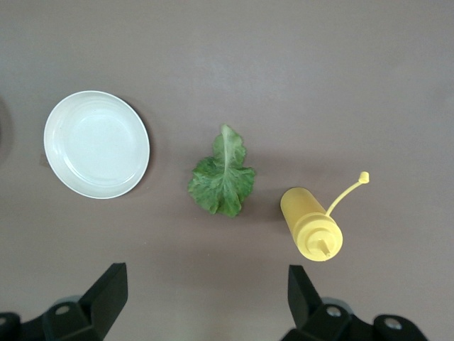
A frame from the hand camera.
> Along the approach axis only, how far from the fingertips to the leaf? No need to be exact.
35 cm.
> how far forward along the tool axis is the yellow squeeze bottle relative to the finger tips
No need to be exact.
19 cm.
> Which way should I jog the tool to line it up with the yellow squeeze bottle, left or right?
Right.
